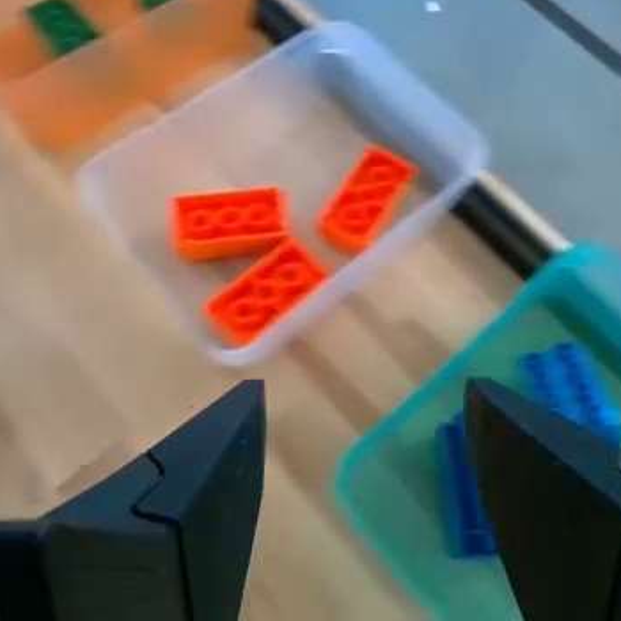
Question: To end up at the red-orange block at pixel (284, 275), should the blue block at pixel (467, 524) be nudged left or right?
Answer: left

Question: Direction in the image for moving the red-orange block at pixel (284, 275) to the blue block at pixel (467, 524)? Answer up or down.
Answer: down

